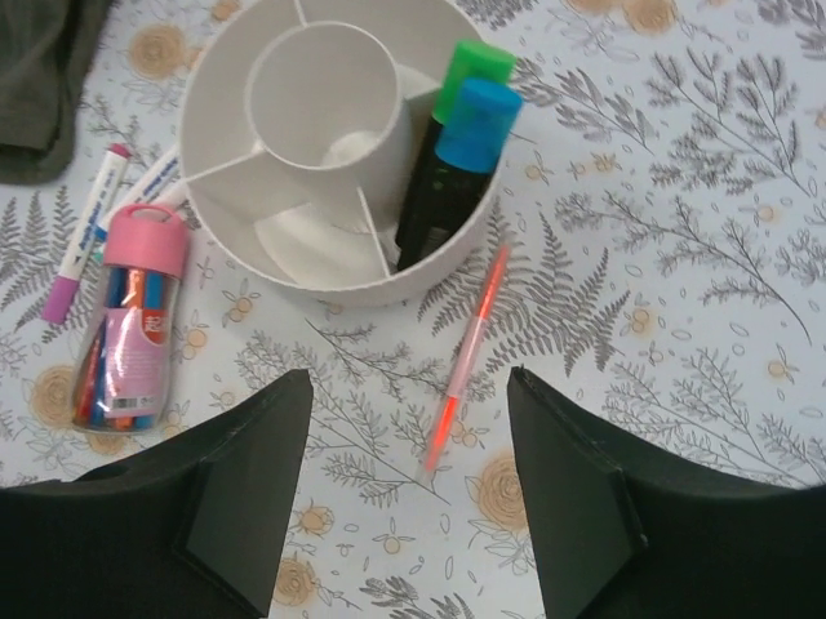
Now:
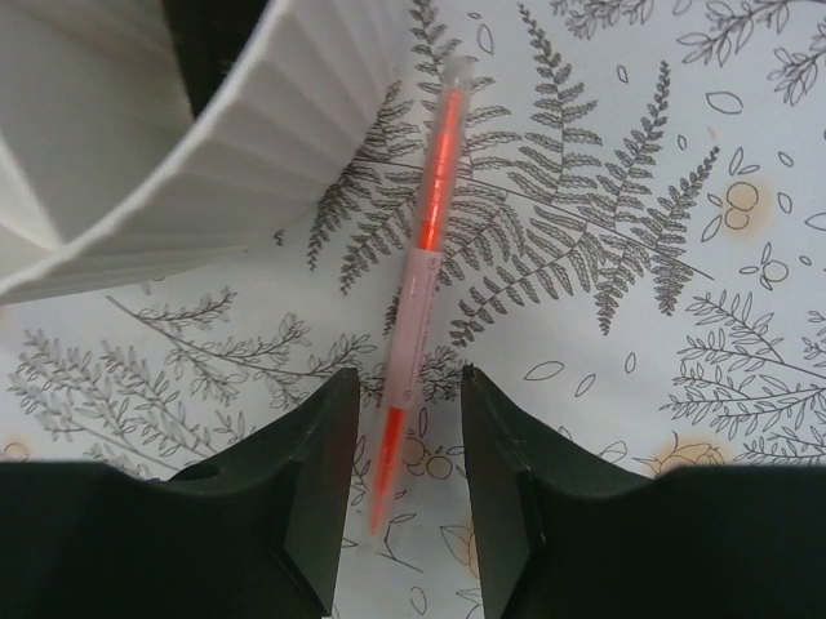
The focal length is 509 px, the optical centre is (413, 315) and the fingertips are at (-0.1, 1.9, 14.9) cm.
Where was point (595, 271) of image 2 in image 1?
[565, 343]
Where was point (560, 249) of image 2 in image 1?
[548, 329]
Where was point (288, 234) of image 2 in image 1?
[410, 301]
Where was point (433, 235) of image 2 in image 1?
[485, 311]
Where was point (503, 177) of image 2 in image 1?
[523, 289]
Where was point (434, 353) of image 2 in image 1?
[476, 374]
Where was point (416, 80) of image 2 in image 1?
[486, 238]
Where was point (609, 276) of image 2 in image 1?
[572, 346]
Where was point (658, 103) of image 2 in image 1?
[602, 266]
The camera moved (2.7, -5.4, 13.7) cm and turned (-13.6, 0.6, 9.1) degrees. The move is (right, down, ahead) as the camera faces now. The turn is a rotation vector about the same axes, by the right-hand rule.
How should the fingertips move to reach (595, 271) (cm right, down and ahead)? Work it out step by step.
Match in image 1: (565, 343)
Lens distortion: small
Without the rotation = (565, 343) rotated by (13.6, -0.6, -9.1) degrees = (555, 197)
Parallax in y = 197 − 271 = -74 px
Pixels from centre = 197 − 315 = -118 px
Depth = (focal length × move down − pixels from centre × move ahead) / parallax = (509 × (-5.4) − (-118) × 13.7) / (-74) = (-2748.6 − (-1616.6)) / (-74) = -1132 / (-74) = 15.3 cm
Right of the camera = (x − centre x) × depth / focal length = (595 − 413) × 15.3 / 509 = 5.5 cm
Down from the camera = (y − centre y) × depth / focal length = (271 − 315) × 15.3 / 509 = -1.3 cm
Offset = (right, down, depth) − fingertips = (5.5, -1.3, 15.3) − (-0.1, 1.9, 14.9) = (5.6, -3.2, 0.4) cm
Would closing now pinch that exact spot? no
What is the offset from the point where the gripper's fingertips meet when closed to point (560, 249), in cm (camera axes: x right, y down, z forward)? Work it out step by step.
Match in image 1: (548, 329)
Lens distortion: small
Without the rotation = (548, 329) rotated by (13.6, -0.6, -9.1) degrees = (537, 185)
Parallax in y = 185 − 249 = -64 px
Pixels from centre = 185 − 315 = -130 px
Depth = (focal length × move down − pixels from centre × move ahead) / parallax = (509 × (-5.4) − (-130) × 13.7) / (-64) = (-2748.6 − (-1781)) / (-64) = -967.6 / (-64) = 15.1 cm
Right of the camera = (x − centre x) × depth / focal length = (560 − 413) × 15.1 / 509 = 4.4 cm
Down from the camera = (y − centre y) × depth / focal length = (249 − 315) × 15.1 / 509 = -2.0 cm
Offset = (right, down, depth) − fingertips = (4.4, -2.0, 15.1) − (-0.1, 1.9, 14.9) = (4.5, -3.9, 0.2) cm
Would closing now pinch that exact spot? no
